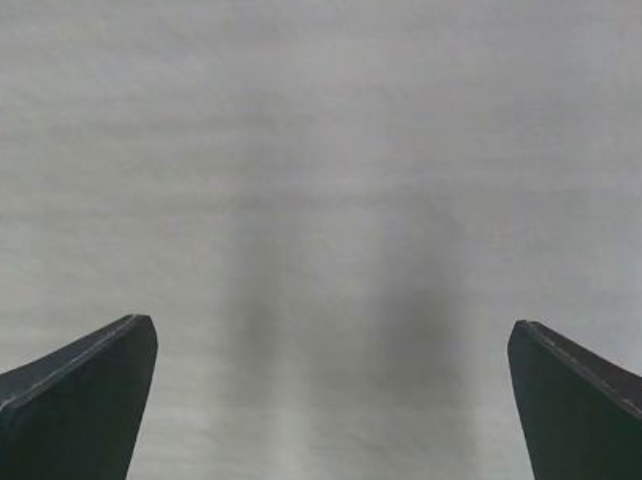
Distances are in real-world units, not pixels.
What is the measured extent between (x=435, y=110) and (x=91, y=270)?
148mm

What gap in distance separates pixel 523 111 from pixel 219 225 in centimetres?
12.3

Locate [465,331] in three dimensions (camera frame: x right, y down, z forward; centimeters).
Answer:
(5.2, 3.3, 22.3)

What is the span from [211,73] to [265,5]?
0.035 m

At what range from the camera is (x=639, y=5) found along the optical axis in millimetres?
231

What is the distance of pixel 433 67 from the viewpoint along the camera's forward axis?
0.239 metres

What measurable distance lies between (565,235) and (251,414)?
133 millimetres

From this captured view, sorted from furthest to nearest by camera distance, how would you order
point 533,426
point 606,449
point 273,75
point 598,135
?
point 273,75 > point 598,135 > point 533,426 > point 606,449

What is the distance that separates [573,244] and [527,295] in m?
0.025

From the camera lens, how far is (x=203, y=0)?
257mm

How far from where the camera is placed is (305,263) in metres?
0.235

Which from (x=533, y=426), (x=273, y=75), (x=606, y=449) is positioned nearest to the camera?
(x=606, y=449)

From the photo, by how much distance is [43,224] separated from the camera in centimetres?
25.2

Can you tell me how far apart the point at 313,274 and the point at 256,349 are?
35 millimetres

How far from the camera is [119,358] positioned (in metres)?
0.130

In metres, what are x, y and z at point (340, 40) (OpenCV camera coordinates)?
(0.008, -0.078, 0.246)

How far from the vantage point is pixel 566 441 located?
11.2 centimetres

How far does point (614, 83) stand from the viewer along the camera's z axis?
22.8 centimetres

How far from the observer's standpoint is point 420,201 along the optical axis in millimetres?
232

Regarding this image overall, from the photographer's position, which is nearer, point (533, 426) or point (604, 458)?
point (604, 458)

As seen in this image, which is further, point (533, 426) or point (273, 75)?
point (273, 75)

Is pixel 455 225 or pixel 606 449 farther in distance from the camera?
pixel 455 225

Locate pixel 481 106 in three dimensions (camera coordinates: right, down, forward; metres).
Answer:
(0.060, -0.050, 0.234)
